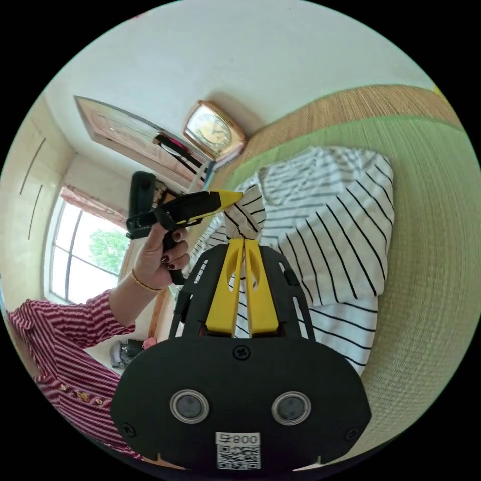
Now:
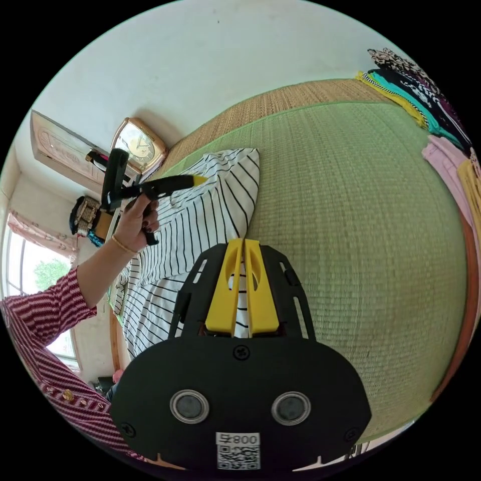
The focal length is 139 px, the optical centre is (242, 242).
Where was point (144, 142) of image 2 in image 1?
[220, 127]
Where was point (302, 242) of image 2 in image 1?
[432, 286]
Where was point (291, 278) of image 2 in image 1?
on the gripper
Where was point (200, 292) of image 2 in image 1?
on the gripper
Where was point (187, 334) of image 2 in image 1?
on the gripper
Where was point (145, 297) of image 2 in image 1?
hidden
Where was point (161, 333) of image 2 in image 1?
hidden
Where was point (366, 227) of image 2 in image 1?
out of view
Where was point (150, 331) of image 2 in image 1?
hidden
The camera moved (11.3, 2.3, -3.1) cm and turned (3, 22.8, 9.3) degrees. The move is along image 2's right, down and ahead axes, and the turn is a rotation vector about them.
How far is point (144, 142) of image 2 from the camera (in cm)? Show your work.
In image 1: (220, 127)
Lens distortion: too large to triangulate
Depth ≈ 52.9 cm
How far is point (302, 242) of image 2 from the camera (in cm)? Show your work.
In image 1: (432, 286)
Lens distortion: too large to triangulate
Depth ≈ 16.6 cm
